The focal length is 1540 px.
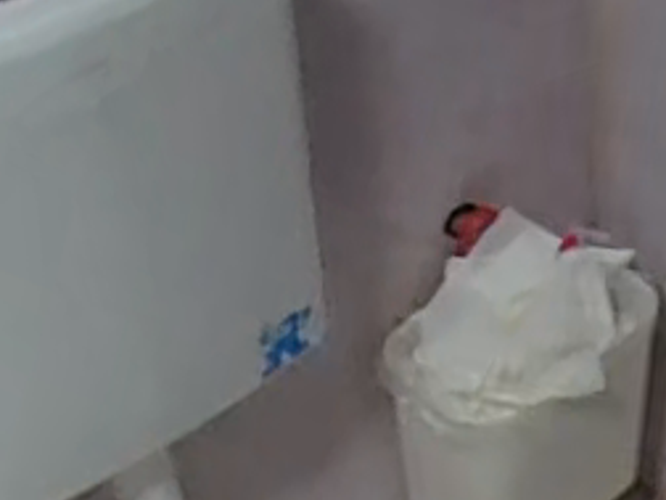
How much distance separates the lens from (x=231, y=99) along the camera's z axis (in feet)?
3.964

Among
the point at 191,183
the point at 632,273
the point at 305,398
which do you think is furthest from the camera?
the point at 632,273

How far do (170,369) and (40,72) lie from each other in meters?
0.280

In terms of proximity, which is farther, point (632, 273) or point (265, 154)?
point (632, 273)

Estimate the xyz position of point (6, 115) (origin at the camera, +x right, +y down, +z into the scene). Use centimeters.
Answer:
(-22.5, -9.4, 113.0)

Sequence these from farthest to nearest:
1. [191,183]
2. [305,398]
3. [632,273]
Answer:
1. [632,273]
2. [305,398]
3. [191,183]

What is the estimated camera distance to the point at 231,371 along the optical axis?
1.308 m

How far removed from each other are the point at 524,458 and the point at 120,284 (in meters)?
0.473

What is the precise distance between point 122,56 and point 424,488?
0.571m

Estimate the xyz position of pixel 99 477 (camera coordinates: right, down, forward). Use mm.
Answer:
(-186, 184, 1292)

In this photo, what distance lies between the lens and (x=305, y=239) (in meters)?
1.292

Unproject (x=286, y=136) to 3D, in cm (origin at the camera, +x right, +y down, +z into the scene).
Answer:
(-3.5, -9.1, 125.1)

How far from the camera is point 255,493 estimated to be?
142.6 cm

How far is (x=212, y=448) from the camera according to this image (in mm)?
1358

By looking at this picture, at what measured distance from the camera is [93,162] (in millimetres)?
1177

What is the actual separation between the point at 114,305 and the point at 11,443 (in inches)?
5.16

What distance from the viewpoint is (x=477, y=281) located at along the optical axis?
1549 millimetres

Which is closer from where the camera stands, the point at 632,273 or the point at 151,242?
the point at 151,242

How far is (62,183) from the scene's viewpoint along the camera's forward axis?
3.862 feet

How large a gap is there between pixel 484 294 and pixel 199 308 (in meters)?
0.382

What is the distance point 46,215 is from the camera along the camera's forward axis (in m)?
1.181

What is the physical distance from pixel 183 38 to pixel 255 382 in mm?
319

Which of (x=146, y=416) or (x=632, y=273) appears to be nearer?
(x=146, y=416)
